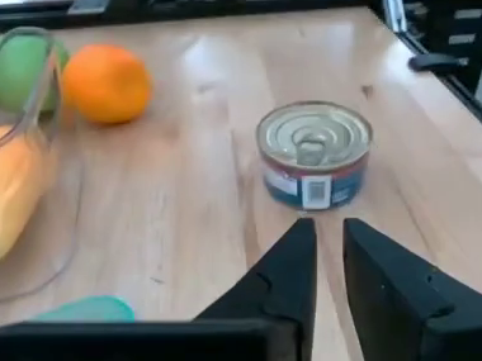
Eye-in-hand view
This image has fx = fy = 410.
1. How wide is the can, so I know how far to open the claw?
about 2.9 in
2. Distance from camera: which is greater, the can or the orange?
the orange
